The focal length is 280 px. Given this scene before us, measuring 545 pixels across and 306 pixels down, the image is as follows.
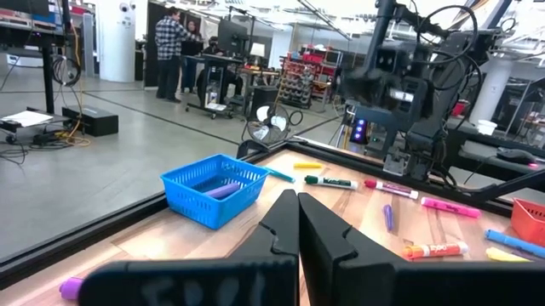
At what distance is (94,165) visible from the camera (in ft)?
5.832

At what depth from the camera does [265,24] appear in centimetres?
363.5

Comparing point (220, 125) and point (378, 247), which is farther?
point (220, 125)

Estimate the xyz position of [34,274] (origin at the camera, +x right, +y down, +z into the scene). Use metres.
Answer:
(-0.209, 0.104, 0.238)

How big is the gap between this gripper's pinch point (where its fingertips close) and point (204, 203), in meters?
0.235

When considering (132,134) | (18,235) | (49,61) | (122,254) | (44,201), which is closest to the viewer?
(122,254)

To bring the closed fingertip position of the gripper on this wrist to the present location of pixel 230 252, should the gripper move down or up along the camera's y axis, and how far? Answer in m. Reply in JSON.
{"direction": "down", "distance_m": 0.086}

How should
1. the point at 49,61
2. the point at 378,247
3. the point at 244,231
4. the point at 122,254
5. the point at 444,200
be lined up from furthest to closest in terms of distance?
the point at 49,61
the point at 444,200
the point at 244,231
the point at 122,254
the point at 378,247

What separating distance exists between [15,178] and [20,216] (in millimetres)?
399

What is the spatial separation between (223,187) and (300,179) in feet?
0.464

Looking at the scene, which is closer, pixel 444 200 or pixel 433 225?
pixel 433 225

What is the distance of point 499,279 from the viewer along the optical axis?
0.035 m

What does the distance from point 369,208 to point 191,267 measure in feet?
1.397

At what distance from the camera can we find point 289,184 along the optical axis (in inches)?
17.97

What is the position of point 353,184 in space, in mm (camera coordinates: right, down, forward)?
(135, 50, 472)

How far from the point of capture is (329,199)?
0.427 metres

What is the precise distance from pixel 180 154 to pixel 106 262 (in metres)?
1.937

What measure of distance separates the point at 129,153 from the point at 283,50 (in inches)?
99.65

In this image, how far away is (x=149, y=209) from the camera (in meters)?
0.338

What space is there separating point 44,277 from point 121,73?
403.9 centimetres

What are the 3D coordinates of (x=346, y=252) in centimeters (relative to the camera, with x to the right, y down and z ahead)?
(1.6, 2.2, 6.1)

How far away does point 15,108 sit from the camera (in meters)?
2.330

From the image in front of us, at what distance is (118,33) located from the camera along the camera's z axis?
3.427 meters

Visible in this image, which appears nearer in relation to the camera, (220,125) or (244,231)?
(244,231)

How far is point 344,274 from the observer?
0.055 metres

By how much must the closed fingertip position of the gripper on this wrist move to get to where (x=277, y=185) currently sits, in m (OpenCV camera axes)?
(-0.007, 0.030, 0.335)

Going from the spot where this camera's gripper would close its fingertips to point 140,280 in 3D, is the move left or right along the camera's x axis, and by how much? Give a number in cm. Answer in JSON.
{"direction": "left", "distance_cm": 2.7}
